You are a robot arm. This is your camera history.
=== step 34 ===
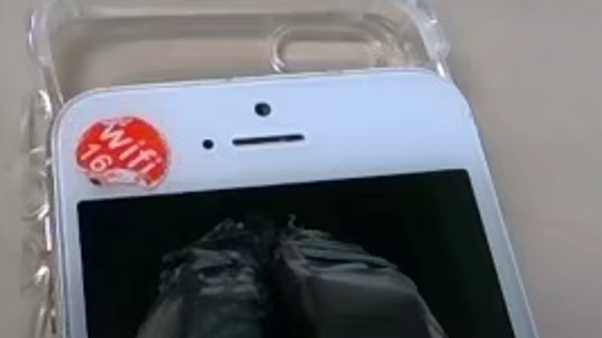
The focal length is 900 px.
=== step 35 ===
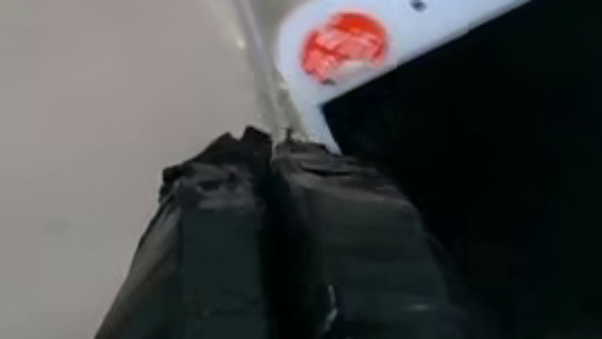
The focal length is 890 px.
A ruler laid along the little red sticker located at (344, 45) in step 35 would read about 12 millimeters.
